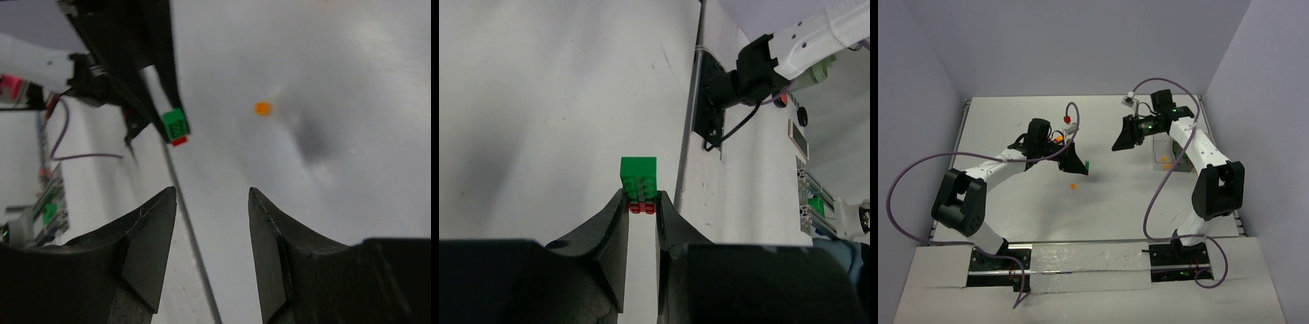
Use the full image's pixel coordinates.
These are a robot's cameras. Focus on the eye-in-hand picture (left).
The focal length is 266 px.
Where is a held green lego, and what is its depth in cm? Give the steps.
Pixel: (175, 124)
Edges: (165, 128), (185, 120)
Apparent span = √((185 − 165)² + (128 − 120)²) = 22 px
Physical span ≈ 1.8 cm
Depth = focal length × physical span / apparent span = 266 × 1.8 / 22 = 21.8 cm
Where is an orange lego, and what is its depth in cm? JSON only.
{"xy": [263, 108], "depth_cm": 36.6}
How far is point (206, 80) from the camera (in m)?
0.455
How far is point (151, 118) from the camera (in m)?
0.224
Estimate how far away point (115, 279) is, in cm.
6.8
